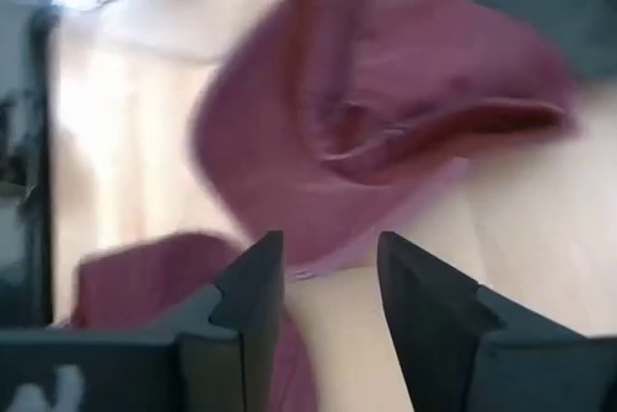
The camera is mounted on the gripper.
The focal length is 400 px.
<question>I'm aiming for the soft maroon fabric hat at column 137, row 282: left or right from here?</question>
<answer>left</answer>
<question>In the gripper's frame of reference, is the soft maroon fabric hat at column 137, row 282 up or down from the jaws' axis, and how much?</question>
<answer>8.3 cm down</answer>
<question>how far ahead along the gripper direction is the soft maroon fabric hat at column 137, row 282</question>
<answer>approximately 11.3 cm</answer>
